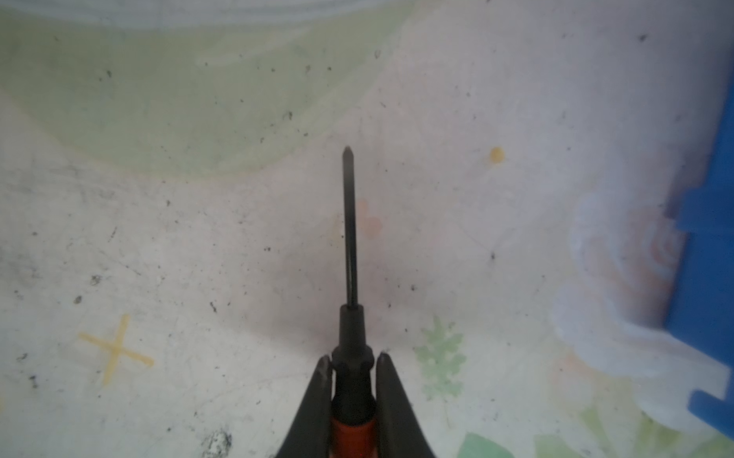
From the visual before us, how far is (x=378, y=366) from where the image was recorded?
8.0 centimetres

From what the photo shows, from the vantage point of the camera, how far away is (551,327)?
0.12m

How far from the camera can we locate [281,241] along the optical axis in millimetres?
111

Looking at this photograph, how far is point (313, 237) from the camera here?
0.11 meters

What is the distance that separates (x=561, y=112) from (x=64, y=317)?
22.3 centimetres

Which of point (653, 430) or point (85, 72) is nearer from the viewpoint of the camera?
point (85, 72)

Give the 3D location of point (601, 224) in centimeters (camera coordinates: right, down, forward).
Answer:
(9.5, -0.2, 11.2)

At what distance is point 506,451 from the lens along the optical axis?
0.398ft

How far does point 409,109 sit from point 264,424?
141 mm

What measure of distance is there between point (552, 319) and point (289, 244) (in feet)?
0.38

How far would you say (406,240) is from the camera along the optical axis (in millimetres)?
113

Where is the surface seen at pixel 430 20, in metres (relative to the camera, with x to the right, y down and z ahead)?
(0.025, -0.077, 0.104)

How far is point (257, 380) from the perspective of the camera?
0.378 feet

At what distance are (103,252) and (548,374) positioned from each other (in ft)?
0.65

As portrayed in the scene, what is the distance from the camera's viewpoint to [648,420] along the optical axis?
122 millimetres
